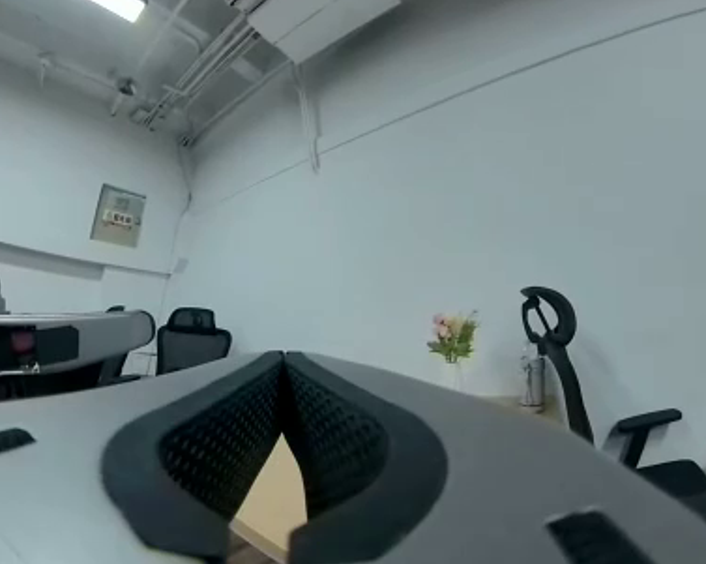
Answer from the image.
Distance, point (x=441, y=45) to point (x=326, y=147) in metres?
0.95

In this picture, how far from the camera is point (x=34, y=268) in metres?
1.44

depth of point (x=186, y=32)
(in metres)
1.39

